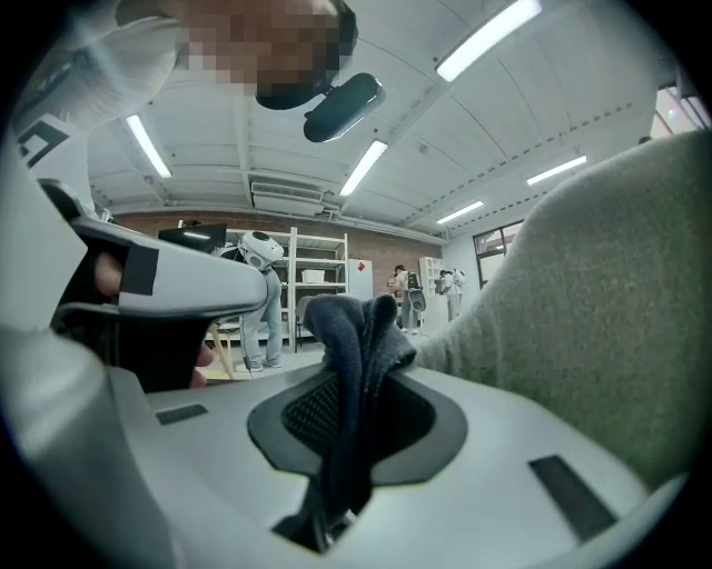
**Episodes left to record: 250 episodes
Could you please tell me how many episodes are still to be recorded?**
250 episodes

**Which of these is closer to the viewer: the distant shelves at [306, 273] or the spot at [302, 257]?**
the distant shelves at [306, 273]

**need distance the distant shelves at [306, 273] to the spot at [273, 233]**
about 0.89 m

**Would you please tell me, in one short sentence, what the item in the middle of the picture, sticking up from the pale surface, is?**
It is a dark, bluish-grey piece of cloth.

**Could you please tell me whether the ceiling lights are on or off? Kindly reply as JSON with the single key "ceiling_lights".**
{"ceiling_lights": "on"}

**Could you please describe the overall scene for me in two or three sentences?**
This is a fisheye view of an indoor workspace with a white ceiling, a brick wall and shelving in the background. A dark cloth sits in the middle of a pale device in the foreground, with a large grey-green fabric-like surface on the right. A person with a blurred face leans in at the top, and several other people are standing farther back.

